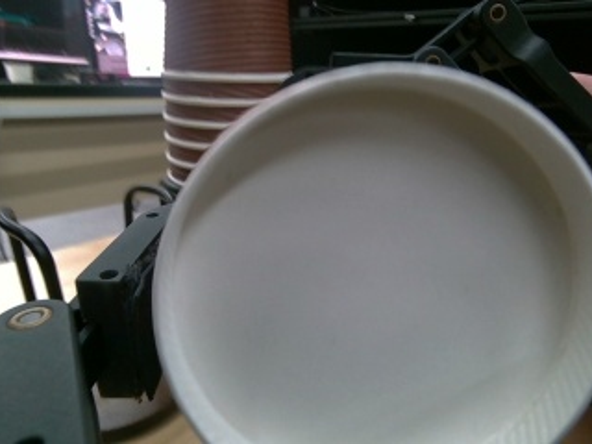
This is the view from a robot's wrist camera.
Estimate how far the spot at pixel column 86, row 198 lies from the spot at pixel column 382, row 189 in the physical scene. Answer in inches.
64.3 inches
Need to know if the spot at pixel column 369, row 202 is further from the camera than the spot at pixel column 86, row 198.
Nope
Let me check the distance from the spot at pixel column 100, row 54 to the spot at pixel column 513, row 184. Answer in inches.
80.6 inches
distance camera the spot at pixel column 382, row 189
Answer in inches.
3.3 inches
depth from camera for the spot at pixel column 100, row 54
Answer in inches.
69.5 inches
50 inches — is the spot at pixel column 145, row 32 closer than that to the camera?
Nope
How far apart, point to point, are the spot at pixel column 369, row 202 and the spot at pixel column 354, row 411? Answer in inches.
1.7 inches
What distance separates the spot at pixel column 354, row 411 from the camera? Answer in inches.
3.1 inches
